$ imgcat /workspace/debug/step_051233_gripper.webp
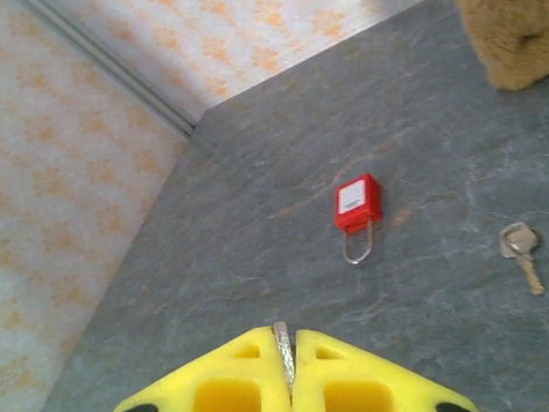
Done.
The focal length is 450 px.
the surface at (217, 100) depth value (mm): 894
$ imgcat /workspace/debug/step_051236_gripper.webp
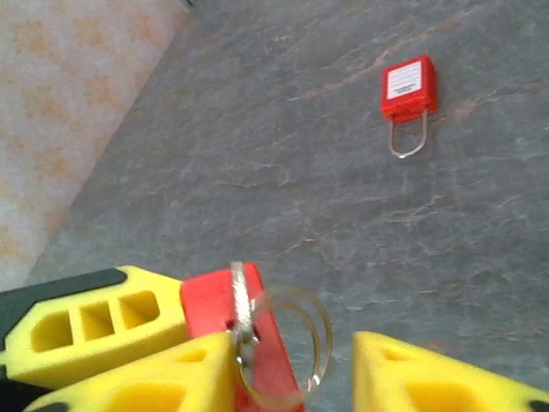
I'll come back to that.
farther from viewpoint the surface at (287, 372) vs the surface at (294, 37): surface at (294, 37)
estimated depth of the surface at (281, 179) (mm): 401
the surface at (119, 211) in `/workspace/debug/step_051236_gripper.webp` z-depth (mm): 558
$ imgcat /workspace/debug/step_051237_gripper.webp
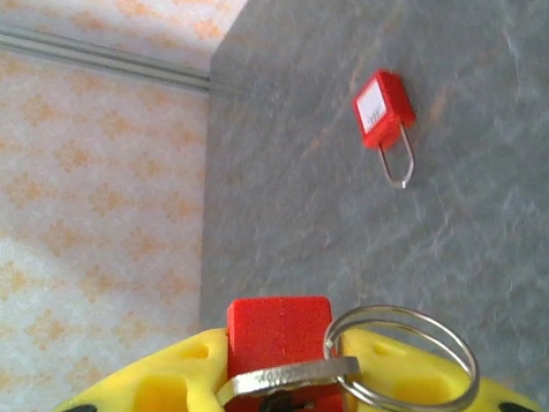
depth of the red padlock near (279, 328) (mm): 88
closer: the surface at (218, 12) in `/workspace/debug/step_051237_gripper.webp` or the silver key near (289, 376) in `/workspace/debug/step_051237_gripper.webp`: silver key near (289, 376) in `/workspace/debug/step_051237_gripper.webp`
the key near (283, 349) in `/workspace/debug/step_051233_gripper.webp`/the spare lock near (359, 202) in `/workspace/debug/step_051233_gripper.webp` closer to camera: key
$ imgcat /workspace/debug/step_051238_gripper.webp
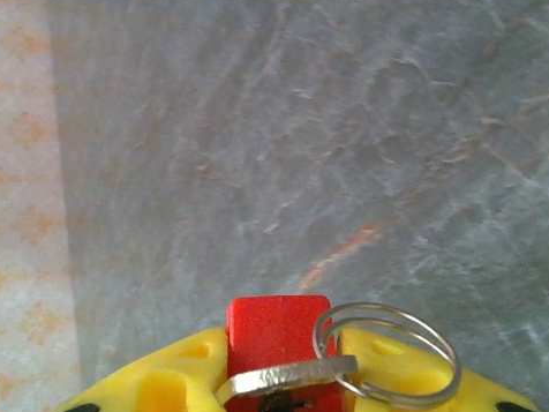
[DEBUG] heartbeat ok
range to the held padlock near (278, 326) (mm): 87
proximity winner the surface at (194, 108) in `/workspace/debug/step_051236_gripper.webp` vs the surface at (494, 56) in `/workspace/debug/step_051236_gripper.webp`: surface at (494, 56) in `/workspace/debug/step_051236_gripper.webp`
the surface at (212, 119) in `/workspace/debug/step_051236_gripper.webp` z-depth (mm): 533
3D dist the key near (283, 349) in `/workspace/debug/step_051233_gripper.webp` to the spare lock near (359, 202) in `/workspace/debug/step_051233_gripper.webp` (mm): 327
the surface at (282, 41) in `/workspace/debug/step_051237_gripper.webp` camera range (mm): 544
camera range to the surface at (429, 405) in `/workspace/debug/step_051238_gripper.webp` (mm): 64
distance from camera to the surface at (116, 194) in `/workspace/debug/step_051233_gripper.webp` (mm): 862
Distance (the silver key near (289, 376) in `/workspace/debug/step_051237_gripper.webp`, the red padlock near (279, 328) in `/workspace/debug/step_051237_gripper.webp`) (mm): 22
